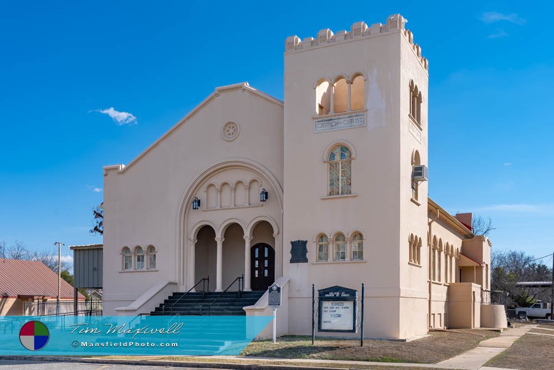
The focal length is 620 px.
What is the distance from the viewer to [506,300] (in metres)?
50.8

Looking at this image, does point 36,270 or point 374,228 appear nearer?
point 374,228

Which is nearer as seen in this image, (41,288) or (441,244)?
(441,244)

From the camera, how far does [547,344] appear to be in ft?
78.2

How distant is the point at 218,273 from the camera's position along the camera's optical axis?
26.9 metres

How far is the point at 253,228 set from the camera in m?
26.8

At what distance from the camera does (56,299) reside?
155 ft

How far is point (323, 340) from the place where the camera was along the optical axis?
69.1 feet

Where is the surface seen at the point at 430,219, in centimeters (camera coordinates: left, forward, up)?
(-749, 3034, -171)

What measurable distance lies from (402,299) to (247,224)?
763 centimetres

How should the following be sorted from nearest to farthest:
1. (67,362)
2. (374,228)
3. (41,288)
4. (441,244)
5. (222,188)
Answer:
(67,362) < (374,228) < (222,188) < (441,244) < (41,288)

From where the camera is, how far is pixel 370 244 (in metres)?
22.5

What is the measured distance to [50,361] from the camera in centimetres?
1911

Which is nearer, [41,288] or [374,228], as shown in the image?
[374,228]

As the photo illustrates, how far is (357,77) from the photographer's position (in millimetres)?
26281

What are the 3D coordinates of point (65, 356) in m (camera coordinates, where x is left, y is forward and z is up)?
(6.54, 19.20, -5.32)

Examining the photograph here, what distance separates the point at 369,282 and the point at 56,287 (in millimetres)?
33161

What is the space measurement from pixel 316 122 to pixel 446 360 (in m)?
10.3

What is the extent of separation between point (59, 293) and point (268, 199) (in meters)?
27.1

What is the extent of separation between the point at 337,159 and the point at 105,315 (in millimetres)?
12643

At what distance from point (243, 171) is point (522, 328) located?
20159mm

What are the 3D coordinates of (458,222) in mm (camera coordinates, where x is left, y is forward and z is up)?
(-10587, 36094, -2192)

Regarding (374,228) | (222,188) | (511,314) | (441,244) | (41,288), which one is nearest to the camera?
(374,228)
